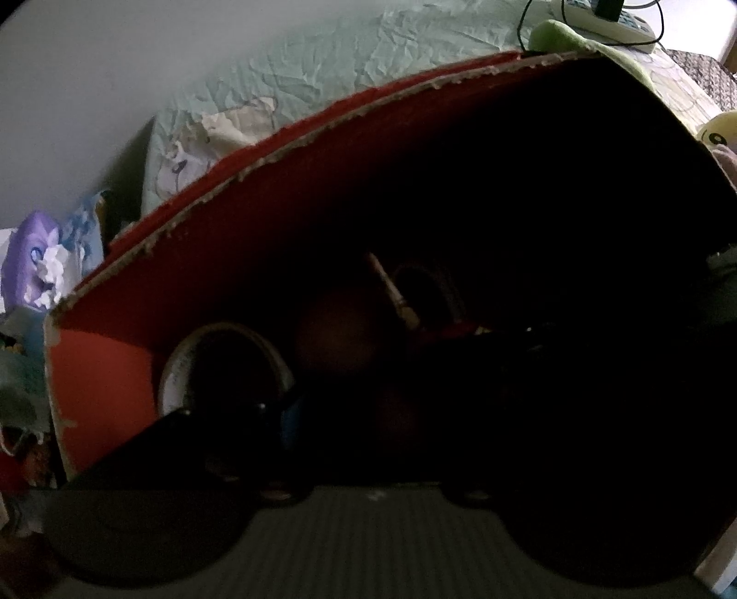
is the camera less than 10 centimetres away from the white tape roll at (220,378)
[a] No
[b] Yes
a
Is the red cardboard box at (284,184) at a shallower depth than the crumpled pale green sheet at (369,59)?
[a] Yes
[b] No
a
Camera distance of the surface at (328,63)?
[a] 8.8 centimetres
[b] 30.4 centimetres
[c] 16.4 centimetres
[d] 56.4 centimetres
b
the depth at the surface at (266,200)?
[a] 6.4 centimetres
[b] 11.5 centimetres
b
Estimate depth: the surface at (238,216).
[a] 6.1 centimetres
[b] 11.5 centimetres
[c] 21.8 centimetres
b
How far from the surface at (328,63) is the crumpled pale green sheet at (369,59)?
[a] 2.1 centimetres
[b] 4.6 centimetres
b
